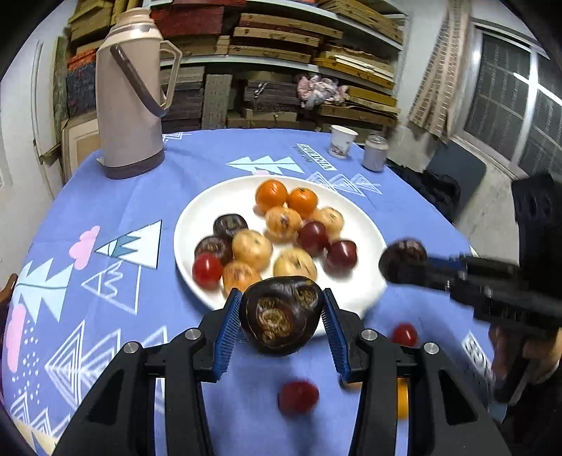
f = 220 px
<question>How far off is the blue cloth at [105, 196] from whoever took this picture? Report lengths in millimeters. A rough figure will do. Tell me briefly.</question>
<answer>The blue cloth at [105, 196] sits 306mm from the camera.</answer>
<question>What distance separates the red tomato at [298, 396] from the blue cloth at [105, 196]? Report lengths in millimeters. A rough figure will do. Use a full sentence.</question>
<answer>The Euclidean distance from the red tomato at [298, 396] to the blue cloth at [105, 196] measures 437mm.</answer>
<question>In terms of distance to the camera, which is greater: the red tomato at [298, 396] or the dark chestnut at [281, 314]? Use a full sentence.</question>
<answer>Between the red tomato at [298, 396] and the dark chestnut at [281, 314], the one lying at greater depth is the red tomato.</answer>
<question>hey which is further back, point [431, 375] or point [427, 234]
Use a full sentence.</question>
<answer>Between point [431, 375] and point [427, 234], the greater distance from the camera belongs to point [427, 234].</answer>
